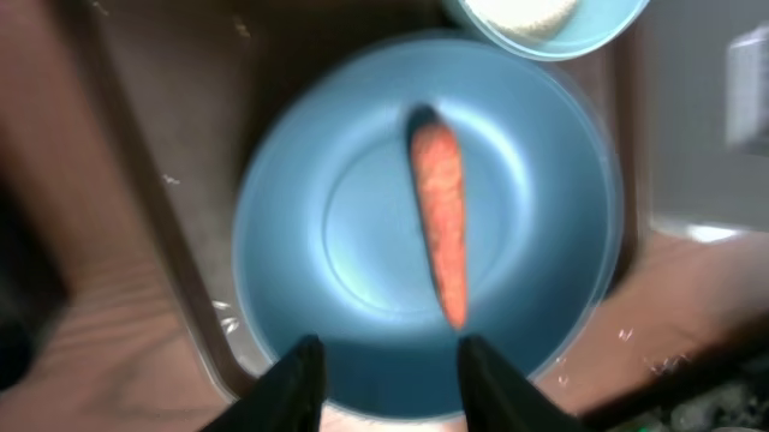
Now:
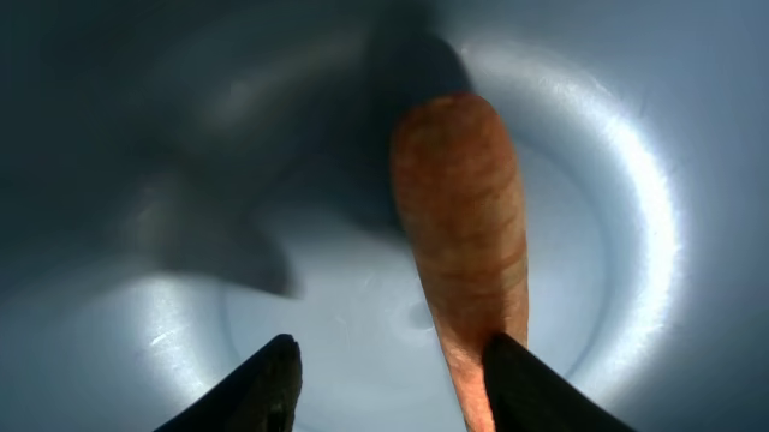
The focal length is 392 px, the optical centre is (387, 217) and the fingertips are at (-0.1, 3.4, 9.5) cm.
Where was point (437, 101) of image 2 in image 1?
[428, 124]
